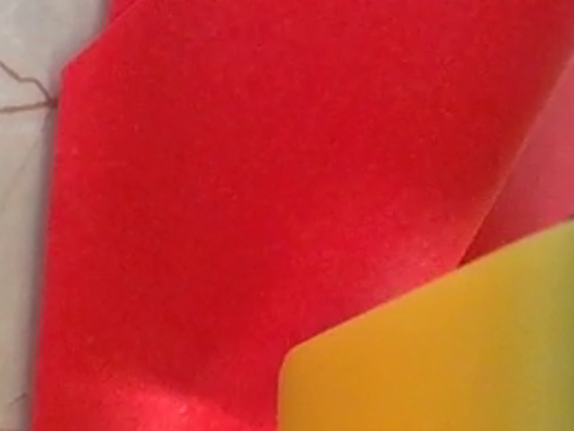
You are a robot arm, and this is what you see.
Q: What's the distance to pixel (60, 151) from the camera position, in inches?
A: about 2.8 inches
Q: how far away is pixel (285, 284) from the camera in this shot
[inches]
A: about 3.7 inches
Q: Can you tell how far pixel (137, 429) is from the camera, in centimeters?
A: about 8.1 centimeters
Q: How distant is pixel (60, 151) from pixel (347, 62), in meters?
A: about 0.036 meters
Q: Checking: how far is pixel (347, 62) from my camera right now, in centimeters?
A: about 9.6 centimeters
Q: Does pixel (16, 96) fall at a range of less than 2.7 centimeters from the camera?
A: no
